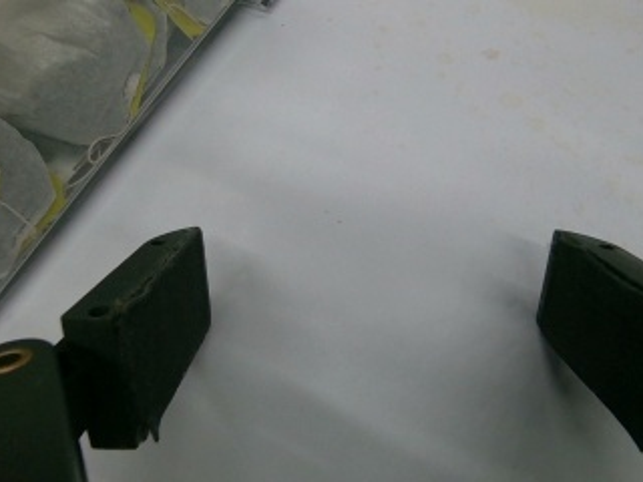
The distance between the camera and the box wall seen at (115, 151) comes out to 0.127m.
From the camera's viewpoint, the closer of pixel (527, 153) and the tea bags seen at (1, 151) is the tea bags seen at (1, 151).
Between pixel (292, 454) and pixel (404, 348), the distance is 0.033m.
